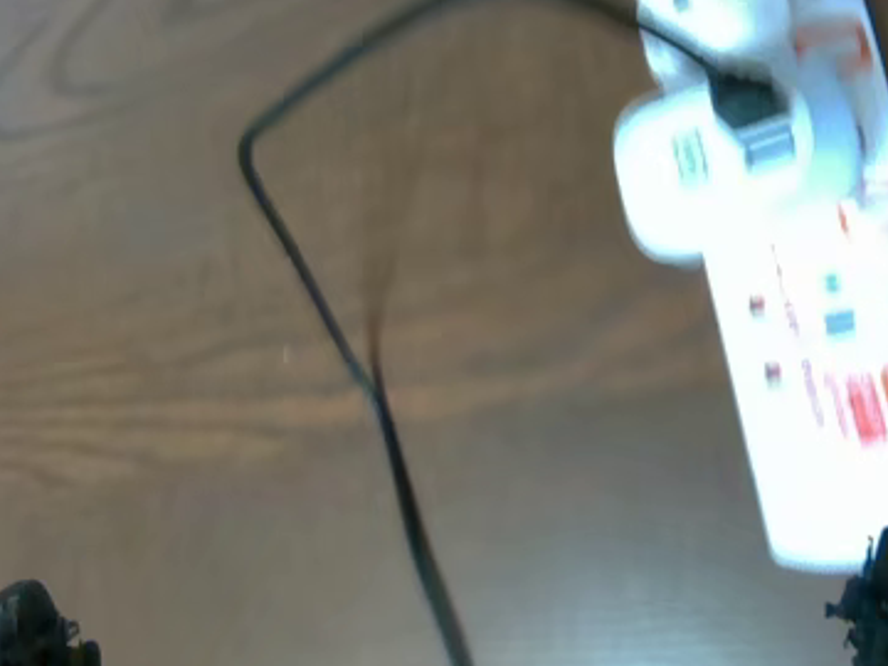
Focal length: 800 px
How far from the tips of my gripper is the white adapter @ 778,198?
about 19.9 cm
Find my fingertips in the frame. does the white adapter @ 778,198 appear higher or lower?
higher
